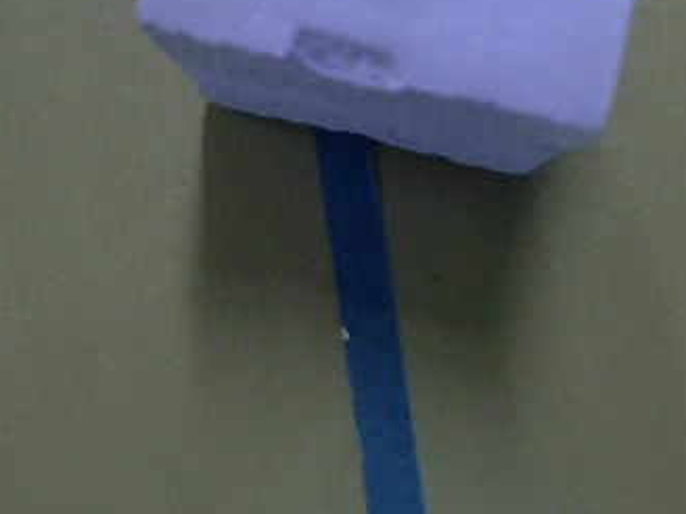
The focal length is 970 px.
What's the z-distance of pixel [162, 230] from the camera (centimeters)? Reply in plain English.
17.0cm.

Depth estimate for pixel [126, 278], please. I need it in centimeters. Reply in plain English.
That's 17.0cm.

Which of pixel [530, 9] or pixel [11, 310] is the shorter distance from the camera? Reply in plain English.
Pixel [530, 9] is closer.

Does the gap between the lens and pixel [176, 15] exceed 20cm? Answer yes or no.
no

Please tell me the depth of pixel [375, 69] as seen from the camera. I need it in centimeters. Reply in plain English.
Somewhere near 11.2cm.

